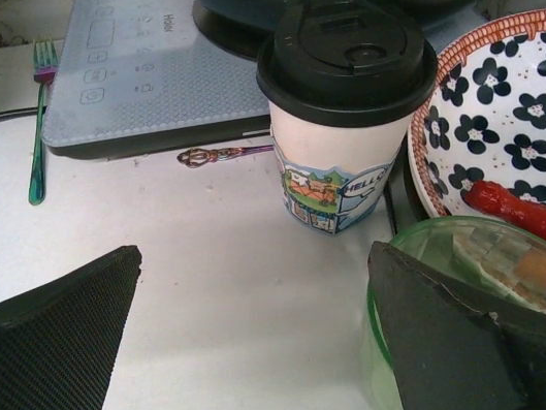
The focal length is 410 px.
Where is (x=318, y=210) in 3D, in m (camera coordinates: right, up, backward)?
(0.028, -0.003, -0.251)

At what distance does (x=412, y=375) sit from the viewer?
0.110 m

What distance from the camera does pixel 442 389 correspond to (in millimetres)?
92

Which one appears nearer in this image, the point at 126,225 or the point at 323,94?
the point at 323,94

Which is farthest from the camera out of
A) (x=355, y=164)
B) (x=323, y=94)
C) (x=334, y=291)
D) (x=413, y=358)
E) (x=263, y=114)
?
(x=263, y=114)

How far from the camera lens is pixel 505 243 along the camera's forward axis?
0.171 m

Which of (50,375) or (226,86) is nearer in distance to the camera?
(50,375)

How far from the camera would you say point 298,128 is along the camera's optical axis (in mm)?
199

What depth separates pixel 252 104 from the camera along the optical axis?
0.279 metres

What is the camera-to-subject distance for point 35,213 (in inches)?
11.24

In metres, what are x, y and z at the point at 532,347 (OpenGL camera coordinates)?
(0.039, -0.022, -0.063)

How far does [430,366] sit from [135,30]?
13.77 inches

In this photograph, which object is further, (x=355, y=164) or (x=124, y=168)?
(x=124, y=168)

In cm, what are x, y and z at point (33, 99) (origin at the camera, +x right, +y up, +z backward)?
(-22.6, 9.9, -36.9)

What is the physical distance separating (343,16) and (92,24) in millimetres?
258

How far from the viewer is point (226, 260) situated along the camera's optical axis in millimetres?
260

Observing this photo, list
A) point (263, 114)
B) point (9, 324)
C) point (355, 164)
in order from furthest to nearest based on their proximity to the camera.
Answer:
point (263, 114) > point (355, 164) > point (9, 324)

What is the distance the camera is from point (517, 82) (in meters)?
0.272

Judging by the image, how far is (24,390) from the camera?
76mm

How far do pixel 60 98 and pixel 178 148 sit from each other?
9.3 cm

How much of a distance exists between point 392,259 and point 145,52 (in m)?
0.282

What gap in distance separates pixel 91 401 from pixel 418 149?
7.71 inches

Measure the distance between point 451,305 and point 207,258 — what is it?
19.1 cm
